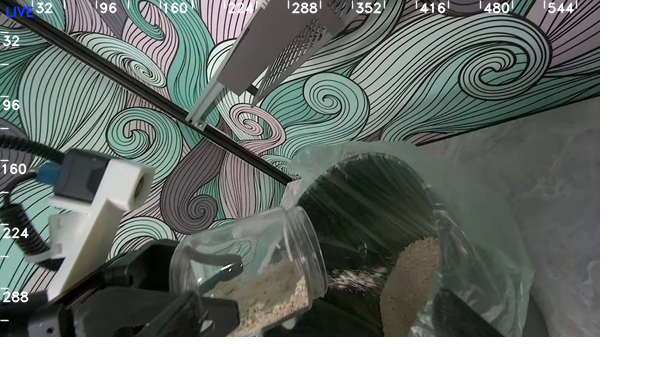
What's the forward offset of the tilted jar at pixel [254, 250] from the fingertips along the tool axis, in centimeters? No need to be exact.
7 cm

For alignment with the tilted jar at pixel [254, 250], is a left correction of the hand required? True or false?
True

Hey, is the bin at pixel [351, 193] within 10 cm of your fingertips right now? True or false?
False

